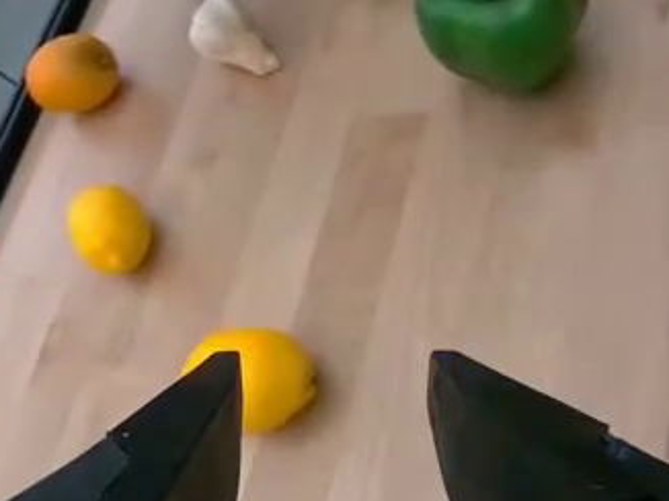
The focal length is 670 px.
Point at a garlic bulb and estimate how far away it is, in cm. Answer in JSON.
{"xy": [224, 40], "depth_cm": 45.0}
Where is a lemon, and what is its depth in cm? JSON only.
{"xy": [276, 362], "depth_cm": 32.7}
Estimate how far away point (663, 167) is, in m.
0.313
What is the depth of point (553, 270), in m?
0.320
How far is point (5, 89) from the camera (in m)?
2.332
